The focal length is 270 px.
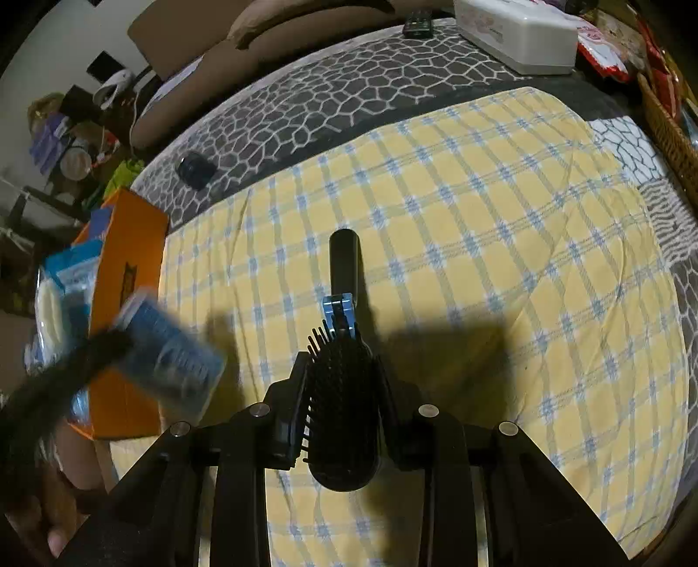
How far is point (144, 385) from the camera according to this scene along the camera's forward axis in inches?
5.27

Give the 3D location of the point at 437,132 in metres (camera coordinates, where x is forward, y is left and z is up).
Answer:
(0.209, -0.089, 0.148)

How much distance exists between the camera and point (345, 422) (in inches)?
3.63

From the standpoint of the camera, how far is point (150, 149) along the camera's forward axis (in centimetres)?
78.9

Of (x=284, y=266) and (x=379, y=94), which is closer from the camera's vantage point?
(x=284, y=266)

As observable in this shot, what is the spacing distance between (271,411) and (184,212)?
1.096 ft

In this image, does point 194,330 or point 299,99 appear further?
point 299,99

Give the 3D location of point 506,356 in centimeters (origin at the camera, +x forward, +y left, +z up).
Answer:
(14.5, -10.5, -4.2)

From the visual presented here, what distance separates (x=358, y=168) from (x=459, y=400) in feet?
0.669

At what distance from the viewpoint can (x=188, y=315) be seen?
0.247 m

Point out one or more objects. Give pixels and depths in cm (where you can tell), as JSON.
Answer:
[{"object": "small blue tag", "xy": [337, 312], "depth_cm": 13.4}, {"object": "clear box", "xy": [170, 357]}, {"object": "black oval plastic hairbrush", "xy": [343, 392], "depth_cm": 10.1}]

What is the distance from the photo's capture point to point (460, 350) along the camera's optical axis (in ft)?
0.519

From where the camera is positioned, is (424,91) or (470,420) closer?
(470,420)

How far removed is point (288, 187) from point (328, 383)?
20.3 cm

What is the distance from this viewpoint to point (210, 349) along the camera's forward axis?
0.180m

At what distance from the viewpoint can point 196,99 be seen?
65.9 cm

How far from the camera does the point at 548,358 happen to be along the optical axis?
5.25 inches

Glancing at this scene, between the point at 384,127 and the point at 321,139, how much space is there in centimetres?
6.8
